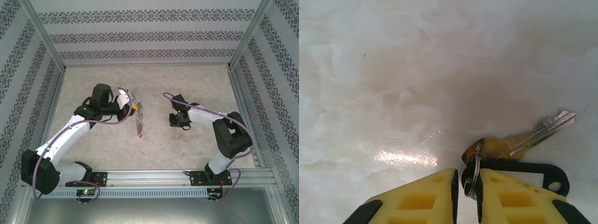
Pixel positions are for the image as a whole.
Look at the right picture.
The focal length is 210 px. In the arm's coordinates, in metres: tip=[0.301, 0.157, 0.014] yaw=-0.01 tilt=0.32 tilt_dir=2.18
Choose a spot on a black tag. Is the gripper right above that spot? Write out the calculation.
Black tag: pixel (529, 169)
Where the gripper would land: (469, 174)
Offset right in the picture ≈ 0.028 m
Offset up in the picture ≈ 0.004 m
Picture right, in the arm's axes = (cos(yaw), sin(yaw)) = (cos(-0.01), sin(-0.01)) = (1.000, -0.010)
Picture up, in the arm's axes = (-sin(yaw), cos(yaw)) = (0.010, 1.000)
Move = offset right · picture right + offset up · picture up = 0.028 · (1.000, -0.010) + 0.004 · (0.010, 1.000) = (0.028, 0.004) m
Target = tip + move = (0.301, 0.157) + (0.028, 0.004) = (0.329, 0.161) m
Distance to move = √(0.028² + 0.004²) = 0.028 m
Lined up (within 0.02 m)? 0.028 ≥ 0.02, so no
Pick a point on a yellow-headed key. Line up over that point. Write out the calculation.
Yellow-headed key: pixel (534, 135)
Where the gripper would land: (469, 174)
Offset right in the picture ≈ 0.029 m
Offset up in the picture ≈ 0.020 m
Picture right, in the arm's axes = (cos(yaw), sin(yaw)) = (cos(-0.01), sin(-0.01)) = (1.000, -0.010)
Picture up, in the arm's axes = (-sin(yaw), cos(yaw)) = (0.010, 1.000)
Move = offset right · picture right + offset up · picture up = 0.029 · (1.000, -0.010) + 0.020 · (0.010, 1.000) = (0.029, 0.020) m
Target = tip + move = (0.301, 0.157) + (0.029, 0.020) = (0.330, 0.177) m
Distance to move = √(0.029² + 0.020²) = 0.035 m
Lined up before the move (within 0.02 m)? 0.035 ≥ 0.02, so no
